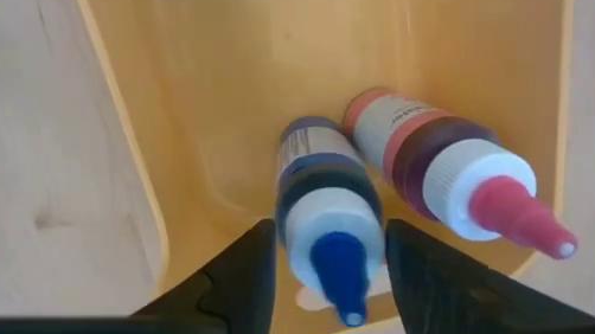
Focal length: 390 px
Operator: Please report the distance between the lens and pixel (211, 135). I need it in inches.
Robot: Approximately 7.3 inches
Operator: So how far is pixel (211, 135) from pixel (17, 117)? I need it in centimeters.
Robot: Approximately 8.7 centimeters
